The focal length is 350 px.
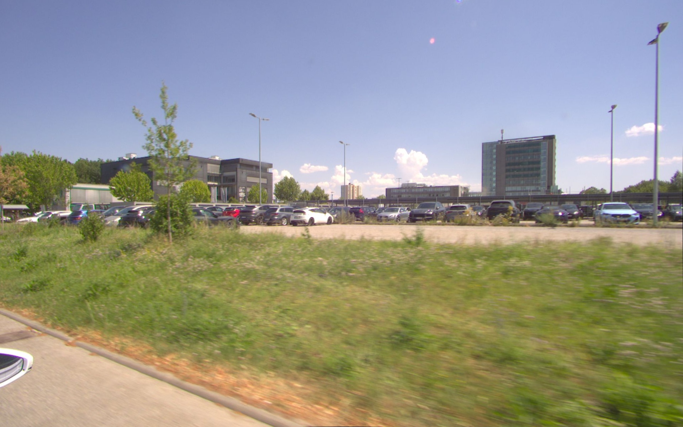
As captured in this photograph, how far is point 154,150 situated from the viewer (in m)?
9.42

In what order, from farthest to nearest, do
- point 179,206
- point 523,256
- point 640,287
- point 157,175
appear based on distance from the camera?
point 179,206
point 157,175
point 523,256
point 640,287

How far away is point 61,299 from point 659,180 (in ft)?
84.7

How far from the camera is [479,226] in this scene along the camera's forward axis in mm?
23037

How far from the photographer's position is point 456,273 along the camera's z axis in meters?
6.50

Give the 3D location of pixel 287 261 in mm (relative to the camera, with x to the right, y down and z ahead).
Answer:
(-1306, 946, 8407)

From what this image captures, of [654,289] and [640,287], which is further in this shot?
[640,287]

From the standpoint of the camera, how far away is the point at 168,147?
9.90 meters

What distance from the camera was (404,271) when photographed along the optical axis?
6.85 m

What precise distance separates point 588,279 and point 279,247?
7068 mm

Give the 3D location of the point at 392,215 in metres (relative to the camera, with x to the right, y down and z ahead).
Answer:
(4.10, -0.32, 28.56)

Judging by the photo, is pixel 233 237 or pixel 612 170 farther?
pixel 612 170

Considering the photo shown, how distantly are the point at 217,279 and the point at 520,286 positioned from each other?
5.53 m

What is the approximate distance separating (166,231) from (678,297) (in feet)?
38.6

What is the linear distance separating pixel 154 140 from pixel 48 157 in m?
49.0

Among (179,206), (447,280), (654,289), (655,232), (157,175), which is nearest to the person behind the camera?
(654,289)

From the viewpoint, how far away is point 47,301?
19.7 ft

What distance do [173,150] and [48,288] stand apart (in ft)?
13.8

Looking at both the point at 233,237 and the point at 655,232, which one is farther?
the point at 655,232

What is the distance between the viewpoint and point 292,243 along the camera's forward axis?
1031 cm

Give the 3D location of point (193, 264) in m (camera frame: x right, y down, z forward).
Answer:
(-3.41, 0.97, 8.03)

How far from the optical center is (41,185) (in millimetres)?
46473

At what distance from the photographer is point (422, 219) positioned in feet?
86.0
